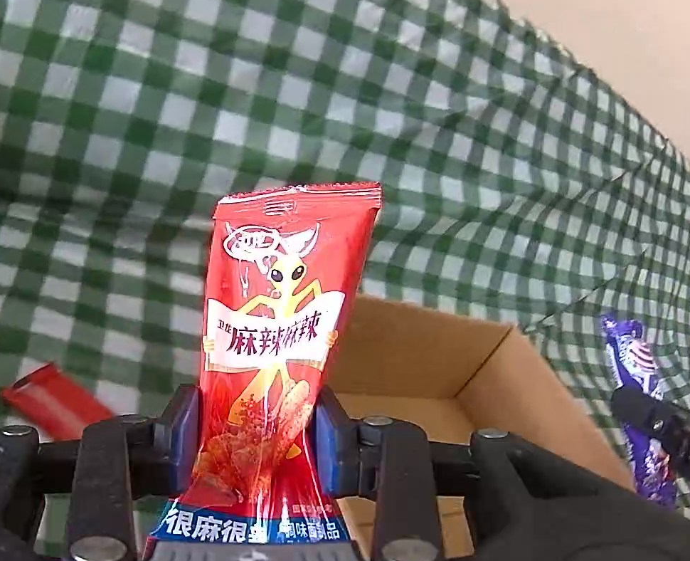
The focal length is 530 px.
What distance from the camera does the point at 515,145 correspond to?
0.731 m

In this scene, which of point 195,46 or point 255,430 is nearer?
point 255,430

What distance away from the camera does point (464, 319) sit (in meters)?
0.471

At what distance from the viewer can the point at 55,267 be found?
0.446m

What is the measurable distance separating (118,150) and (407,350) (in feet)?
1.099

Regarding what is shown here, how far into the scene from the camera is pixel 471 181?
0.704 meters

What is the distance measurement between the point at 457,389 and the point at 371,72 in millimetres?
371

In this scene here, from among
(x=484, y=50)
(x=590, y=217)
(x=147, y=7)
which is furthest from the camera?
(x=590, y=217)

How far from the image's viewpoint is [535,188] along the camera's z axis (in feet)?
2.471

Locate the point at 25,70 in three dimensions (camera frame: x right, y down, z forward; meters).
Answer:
(-0.287, -0.196, 0.395)

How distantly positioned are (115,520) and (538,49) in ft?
2.698

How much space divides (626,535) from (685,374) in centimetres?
123.6

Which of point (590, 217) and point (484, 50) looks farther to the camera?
point (590, 217)

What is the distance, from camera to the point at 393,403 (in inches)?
19.56

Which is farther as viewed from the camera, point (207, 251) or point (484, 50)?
point (484, 50)

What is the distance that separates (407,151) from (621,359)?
1.428 feet

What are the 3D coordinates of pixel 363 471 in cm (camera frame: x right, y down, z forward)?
(0.5, 3.7, 10.0)

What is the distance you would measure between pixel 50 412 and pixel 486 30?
2.239 ft

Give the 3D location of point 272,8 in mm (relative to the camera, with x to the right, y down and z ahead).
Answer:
(-70, -295, 517)

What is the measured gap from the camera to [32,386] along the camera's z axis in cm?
32.5

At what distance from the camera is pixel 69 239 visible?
489mm

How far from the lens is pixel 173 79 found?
1.559ft

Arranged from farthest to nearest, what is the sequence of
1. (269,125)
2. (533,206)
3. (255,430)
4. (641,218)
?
(641,218) > (533,206) > (269,125) > (255,430)
